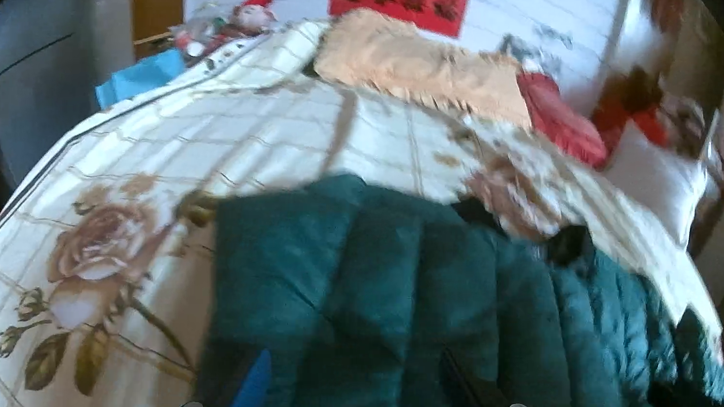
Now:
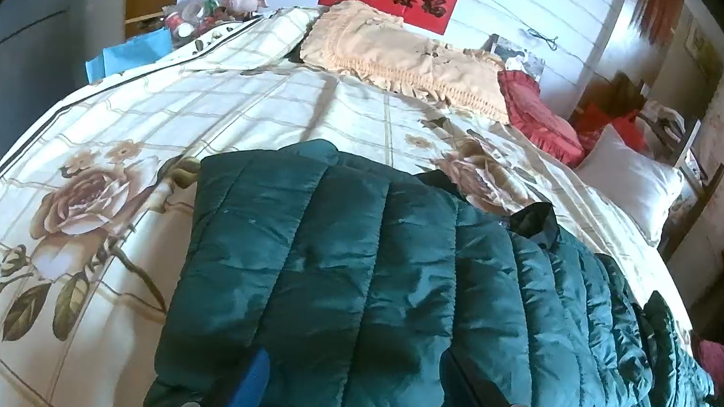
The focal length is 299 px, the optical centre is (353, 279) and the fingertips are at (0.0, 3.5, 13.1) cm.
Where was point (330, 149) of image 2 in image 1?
[357, 184]
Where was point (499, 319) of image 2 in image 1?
[543, 375]
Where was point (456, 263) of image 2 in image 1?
[498, 316]
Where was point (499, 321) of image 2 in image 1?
[543, 377]
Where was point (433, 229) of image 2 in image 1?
[473, 278]
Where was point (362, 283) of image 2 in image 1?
[400, 351]
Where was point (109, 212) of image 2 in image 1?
[126, 255]
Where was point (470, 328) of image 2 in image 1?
[512, 388]
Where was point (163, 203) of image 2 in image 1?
[181, 246]
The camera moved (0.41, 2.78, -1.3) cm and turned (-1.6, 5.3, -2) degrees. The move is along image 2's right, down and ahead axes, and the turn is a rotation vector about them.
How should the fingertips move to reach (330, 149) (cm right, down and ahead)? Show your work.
In image 1: (357, 184)
Lens distortion: too large to triangulate
Depth by eye ≈ 23.0 cm
Right of the camera ≈ -1.9 cm
Down from the camera ≈ -10.8 cm
Offset = (right, down, depth) - fingertips = (-1.9, -10.8, 23.0) - (0.0, 3.5, 13.1) = (-1.9, -14.3, 9.9) cm
Between the fingers? no
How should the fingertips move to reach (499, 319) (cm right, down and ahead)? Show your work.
In image 1: (543, 375)
Lens distortion: too large to triangulate
Depth by eye ≈ 15.0 cm
Right of the camera ≈ 8.1 cm
Down from the camera ≈ 2.2 cm
Offset = (right, down, depth) - fingertips = (8.1, 2.2, 15.0) - (0.0, 3.5, 13.1) = (8.1, -1.3, 1.9) cm
Between the fingers? no
